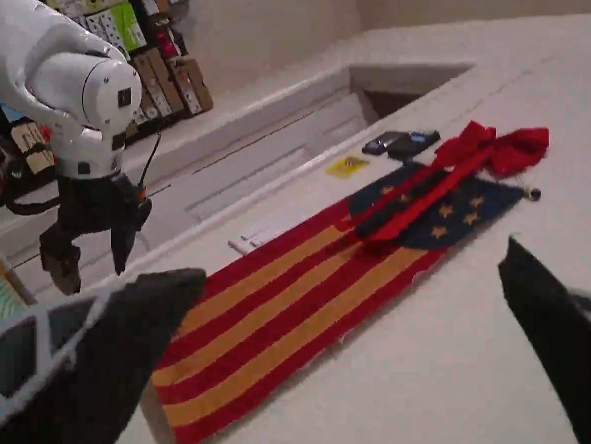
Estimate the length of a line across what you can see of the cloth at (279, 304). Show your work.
Physical size: about 65.9 cm
Edges: (159, 399), (444, 176)
Apparent size = sqrt((444 - 159)^2 + (399 - 176)^2) = 362 px
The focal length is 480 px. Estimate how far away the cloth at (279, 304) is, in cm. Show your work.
Distance = focal length * physical size / apparent size = 480 * 65.9 / 362 = 87.4 cm
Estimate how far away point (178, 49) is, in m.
2.13
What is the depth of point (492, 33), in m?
2.06
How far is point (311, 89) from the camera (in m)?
2.17
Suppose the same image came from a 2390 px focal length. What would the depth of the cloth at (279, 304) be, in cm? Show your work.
Distance = focal length * physical size / apparent size = 2390 * 65.9 / 362 = 435.1 cm
